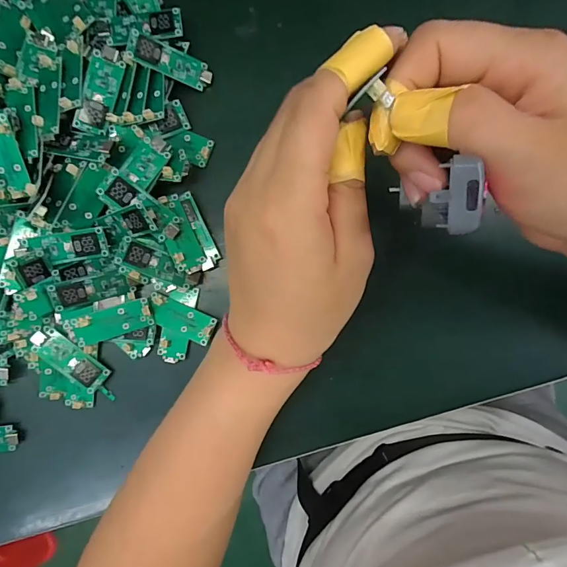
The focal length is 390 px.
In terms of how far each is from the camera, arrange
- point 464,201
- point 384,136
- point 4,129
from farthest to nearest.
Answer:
point 4,129 > point 384,136 > point 464,201

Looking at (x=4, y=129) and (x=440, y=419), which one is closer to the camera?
(x=4, y=129)

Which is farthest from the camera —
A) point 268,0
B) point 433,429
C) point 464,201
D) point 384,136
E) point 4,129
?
point 433,429

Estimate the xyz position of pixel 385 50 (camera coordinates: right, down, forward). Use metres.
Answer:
(0.034, -0.077, 0.128)

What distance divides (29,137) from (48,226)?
0.189ft

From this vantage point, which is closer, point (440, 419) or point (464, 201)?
point (464, 201)

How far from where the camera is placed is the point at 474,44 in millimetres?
127

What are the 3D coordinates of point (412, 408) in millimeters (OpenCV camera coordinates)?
(83, 81, 251)

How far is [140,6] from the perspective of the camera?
246mm

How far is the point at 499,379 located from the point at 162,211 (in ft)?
0.776

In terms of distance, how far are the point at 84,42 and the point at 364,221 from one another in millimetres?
213

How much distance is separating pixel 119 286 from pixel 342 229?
16.4 centimetres

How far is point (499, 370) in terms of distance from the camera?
0.246 metres

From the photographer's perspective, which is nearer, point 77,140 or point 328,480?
point 77,140

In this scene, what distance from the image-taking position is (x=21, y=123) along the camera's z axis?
235 mm

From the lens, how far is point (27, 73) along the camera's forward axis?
23.9 cm

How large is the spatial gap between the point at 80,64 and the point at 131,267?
12.6 cm

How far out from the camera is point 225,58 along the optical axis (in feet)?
0.834

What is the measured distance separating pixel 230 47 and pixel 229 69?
1.4 cm

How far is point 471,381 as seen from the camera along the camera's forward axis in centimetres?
24.9

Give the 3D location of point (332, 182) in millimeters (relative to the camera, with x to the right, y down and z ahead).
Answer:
(18, -38, 146)

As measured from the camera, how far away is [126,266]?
23.9 cm

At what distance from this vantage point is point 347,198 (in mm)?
148
